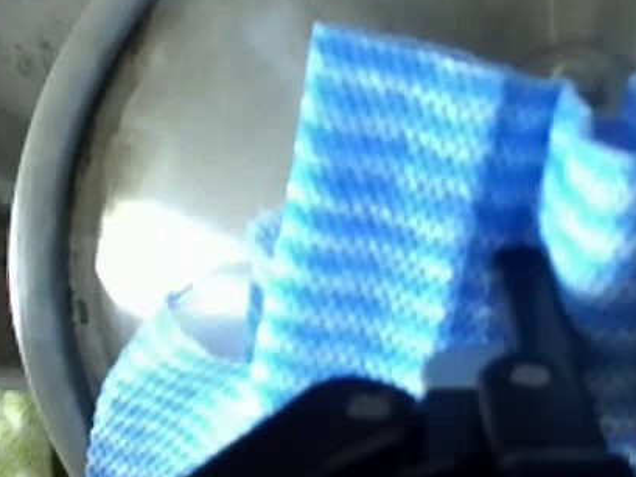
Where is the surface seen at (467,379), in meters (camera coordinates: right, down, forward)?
(0.018, 0.017, 0.138)

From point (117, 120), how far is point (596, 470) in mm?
130

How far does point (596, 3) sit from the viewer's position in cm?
18.9

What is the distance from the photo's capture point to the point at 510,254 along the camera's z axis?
0.533 ft

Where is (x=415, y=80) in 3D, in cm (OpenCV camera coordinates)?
(1.4, -2.2, 15.9)

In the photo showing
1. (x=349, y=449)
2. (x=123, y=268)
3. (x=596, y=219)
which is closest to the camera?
(x=349, y=449)

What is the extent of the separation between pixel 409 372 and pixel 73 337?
7.9 centimetres

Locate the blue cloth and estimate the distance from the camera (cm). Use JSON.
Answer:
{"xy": [395, 208], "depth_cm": 16.3}

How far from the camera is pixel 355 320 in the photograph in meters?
0.17

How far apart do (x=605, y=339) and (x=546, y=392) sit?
0.03 metres

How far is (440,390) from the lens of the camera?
0.440 feet

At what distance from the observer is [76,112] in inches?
8.18

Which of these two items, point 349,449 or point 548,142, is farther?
point 548,142

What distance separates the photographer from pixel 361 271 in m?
0.17

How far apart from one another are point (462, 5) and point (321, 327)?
63mm

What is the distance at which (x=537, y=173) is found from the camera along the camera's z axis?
6.23 inches

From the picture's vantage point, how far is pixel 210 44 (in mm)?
201
